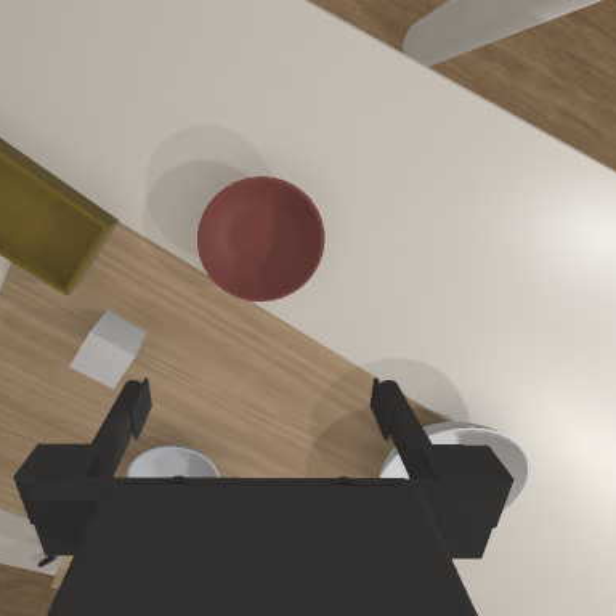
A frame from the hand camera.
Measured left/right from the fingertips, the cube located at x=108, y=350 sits 14 centimeters left.
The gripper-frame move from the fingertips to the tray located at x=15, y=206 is 21 centimeters left, 3 centimeters up and 22 centimeters forward.
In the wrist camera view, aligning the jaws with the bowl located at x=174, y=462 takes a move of 10 centimeters left and 28 centimeters down.
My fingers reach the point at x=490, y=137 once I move 19 centimeters right, 8 centimeters up and 23 centimeters forward.
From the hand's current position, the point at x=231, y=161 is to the left.
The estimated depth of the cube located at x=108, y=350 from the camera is 33 centimeters.
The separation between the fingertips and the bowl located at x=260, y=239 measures 23 centimeters.
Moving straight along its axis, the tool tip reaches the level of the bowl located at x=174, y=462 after 23 centimeters.
